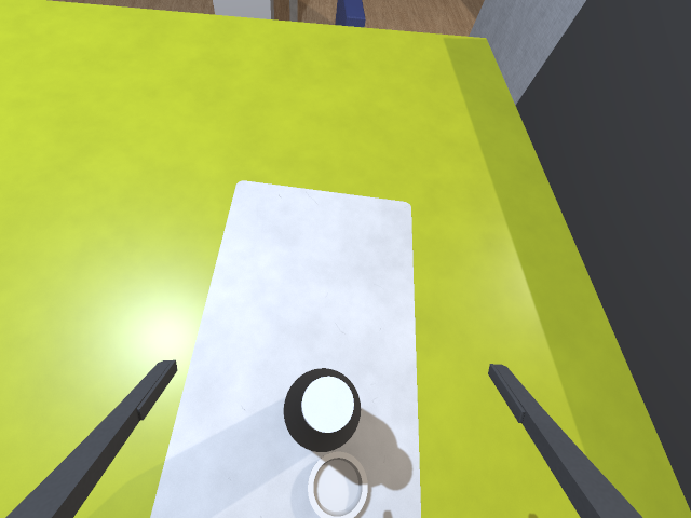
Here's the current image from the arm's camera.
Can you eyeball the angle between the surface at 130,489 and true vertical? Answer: Roughly 90 deg
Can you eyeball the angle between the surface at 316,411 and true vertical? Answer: Roughly 90 deg
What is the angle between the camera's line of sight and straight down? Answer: Roughly 28 deg
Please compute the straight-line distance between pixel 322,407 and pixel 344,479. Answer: Roughly 6 in
